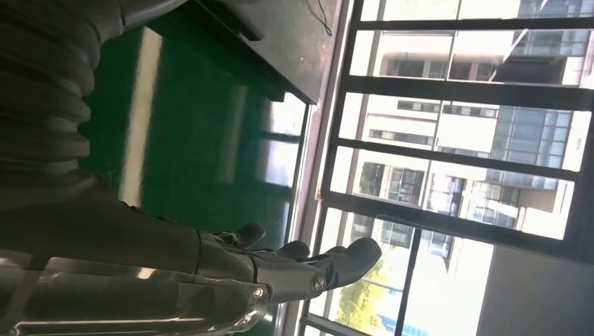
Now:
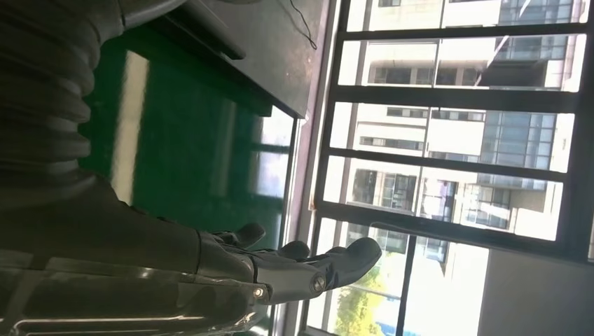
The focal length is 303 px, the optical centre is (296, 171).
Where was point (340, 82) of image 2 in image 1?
[351, 73]
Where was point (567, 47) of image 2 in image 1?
[589, 43]
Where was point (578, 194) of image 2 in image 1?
[590, 195]
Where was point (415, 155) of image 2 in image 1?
[424, 149]
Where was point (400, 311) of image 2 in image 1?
[401, 305]
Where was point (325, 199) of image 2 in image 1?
[332, 189]
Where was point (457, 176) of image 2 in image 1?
[465, 173]
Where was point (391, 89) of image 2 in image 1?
[402, 81]
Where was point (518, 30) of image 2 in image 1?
[538, 24]
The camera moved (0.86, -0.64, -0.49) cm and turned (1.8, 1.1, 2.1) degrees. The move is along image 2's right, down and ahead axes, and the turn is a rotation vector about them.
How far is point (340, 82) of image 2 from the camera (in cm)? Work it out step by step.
Same point in image 1: (351, 73)
Lens distortion: small
Corrected for the turn = (351, 73) rotated by (-1.8, -1.1, -2.1) degrees = (341, 82)
Disparity in x = 341 - 340 = 1 px, too small to triangulate
Depth ≈ 273.3 cm
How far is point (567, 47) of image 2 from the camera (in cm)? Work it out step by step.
Same point in image 1: (589, 43)
Lens distortion: small
Corrected for the turn = (589, 43) rotated by (-1.8, -1.1, -2.1) degrees = (570, 46)
Disparity in x = 570 - 567 = 3 px, too small to triangulate
Depth ≈ 210.3 cm
